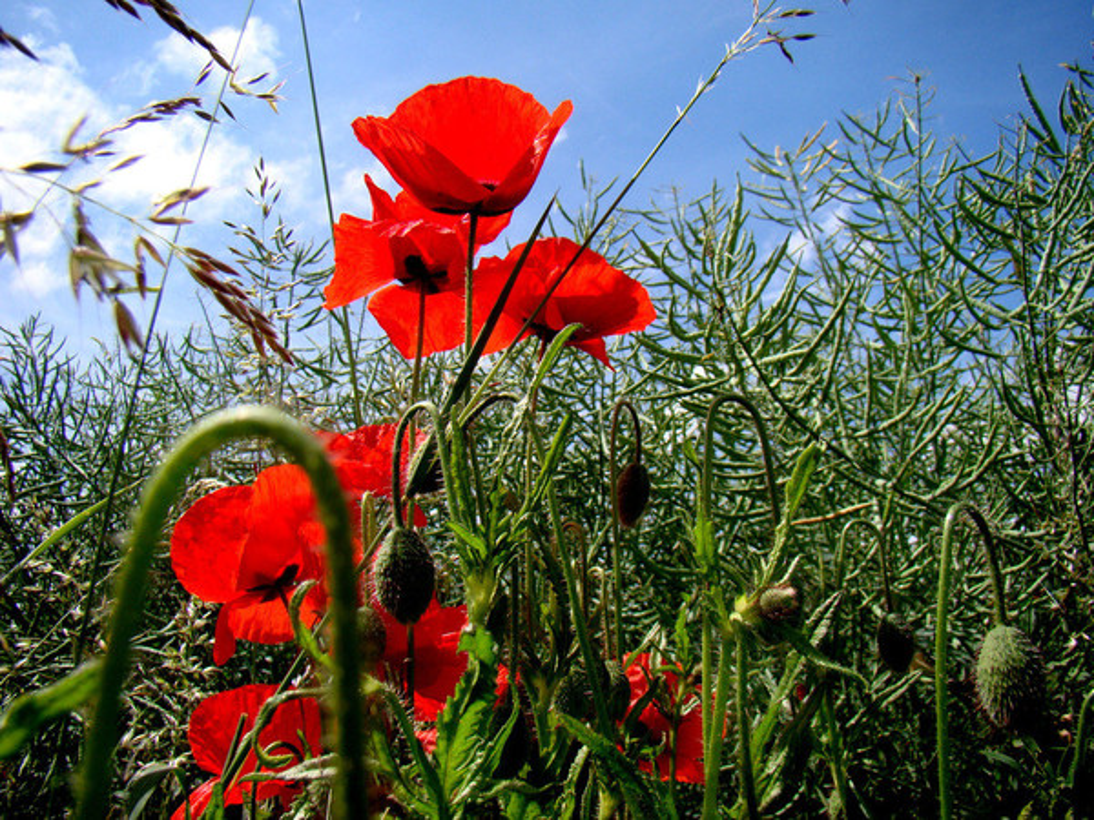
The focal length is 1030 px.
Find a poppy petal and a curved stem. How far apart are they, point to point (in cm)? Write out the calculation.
Poppy petal: at (418, 166), depth ≈ 28.6 cm
Curved stem: at (617, 516), depth ≈ 28.1 cm
Gap across the image ≈ 11.1 cm
Depth gap = 28.6 - 28.1 = 0.5 cm
Distance = √(gap across the image² + depth gap²) = √(11.1² + 0.5²) = 11.1 cm
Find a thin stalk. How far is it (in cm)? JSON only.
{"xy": [469, 287], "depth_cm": 27.7}
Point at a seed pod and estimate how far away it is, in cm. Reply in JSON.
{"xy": [1011, 680], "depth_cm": 25.6}
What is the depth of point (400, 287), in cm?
32.7
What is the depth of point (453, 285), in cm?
32.4
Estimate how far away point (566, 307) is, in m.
0.32
